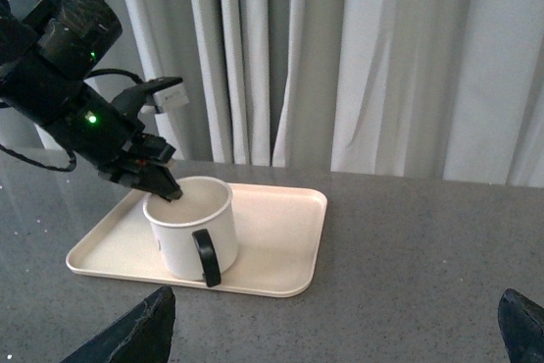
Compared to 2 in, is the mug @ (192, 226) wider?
Yes
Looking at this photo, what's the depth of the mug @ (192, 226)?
Maybe 401 mm.
